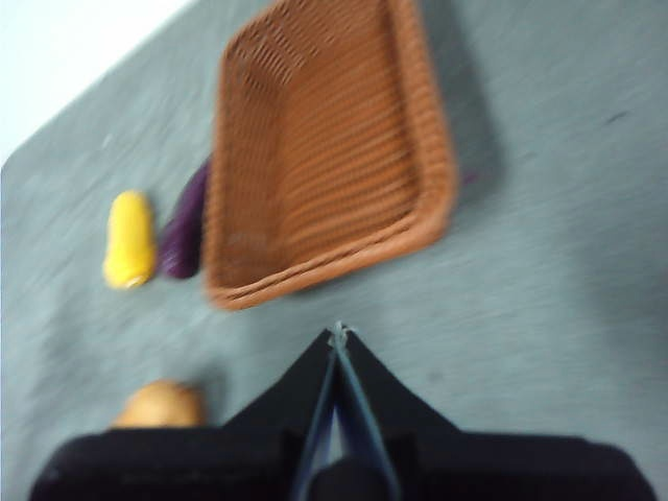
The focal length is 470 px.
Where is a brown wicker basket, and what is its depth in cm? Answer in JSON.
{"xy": [332, 182], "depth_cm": 37.6}
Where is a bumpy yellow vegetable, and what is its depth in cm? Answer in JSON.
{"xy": [130, 245], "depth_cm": 48.8}
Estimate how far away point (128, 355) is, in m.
0.46
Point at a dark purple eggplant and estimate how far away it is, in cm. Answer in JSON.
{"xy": [182, 234], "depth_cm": 43.5}
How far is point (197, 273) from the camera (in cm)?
44.3
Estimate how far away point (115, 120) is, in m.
0.69
